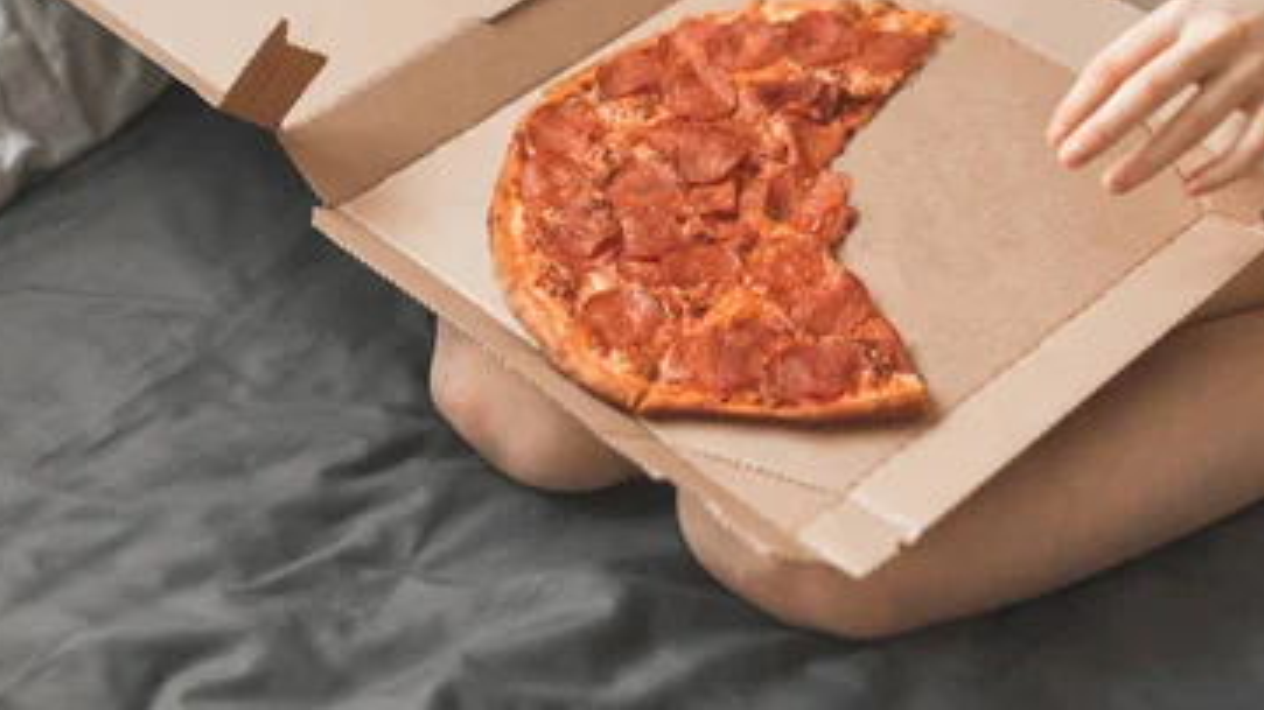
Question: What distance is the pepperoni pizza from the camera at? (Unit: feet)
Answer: 4.9 feet

